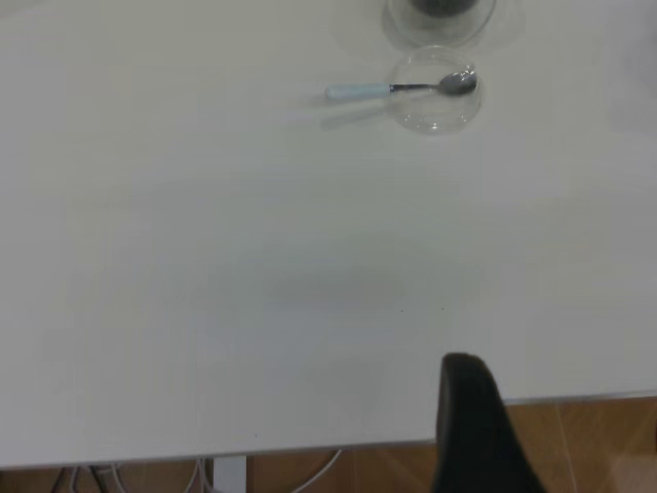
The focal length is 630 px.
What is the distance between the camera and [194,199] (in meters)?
0.532

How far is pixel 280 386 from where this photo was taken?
46.4cm

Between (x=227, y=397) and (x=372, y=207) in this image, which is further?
(x=372, y=207)

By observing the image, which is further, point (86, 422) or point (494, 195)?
point (494, 195)

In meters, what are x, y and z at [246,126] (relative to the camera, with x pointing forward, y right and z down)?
(0.562, -0.079, -0.114)

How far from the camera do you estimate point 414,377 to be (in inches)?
18.31

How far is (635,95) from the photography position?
22.32 inches

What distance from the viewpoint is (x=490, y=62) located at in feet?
1.926

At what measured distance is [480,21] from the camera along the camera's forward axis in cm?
58.2

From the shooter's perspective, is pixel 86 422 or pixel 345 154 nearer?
pixel 86 422

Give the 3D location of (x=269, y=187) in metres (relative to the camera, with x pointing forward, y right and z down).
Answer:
(0.536, -0.056, -0.057)

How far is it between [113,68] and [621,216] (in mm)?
468

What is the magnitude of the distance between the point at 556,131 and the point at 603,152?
0.042 meters

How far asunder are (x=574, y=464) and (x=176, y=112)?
101.7 centimetres

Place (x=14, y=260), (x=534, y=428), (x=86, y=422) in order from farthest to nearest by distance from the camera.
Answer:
(x=534, y=428) → (x=14, y=260) → (x=86, y=422)

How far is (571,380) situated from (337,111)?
11.75 inches

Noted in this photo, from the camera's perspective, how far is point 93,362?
1.558 ft

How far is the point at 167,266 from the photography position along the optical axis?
0.506m

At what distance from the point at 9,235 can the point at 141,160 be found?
0.399 ft

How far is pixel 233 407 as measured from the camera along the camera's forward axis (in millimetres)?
459

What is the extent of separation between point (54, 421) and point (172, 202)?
19.1 cm

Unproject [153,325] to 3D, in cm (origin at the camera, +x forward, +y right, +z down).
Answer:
(48.6, -14.0, 5.5)

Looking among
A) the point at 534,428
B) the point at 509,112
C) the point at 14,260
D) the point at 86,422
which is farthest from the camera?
the point at 534,428
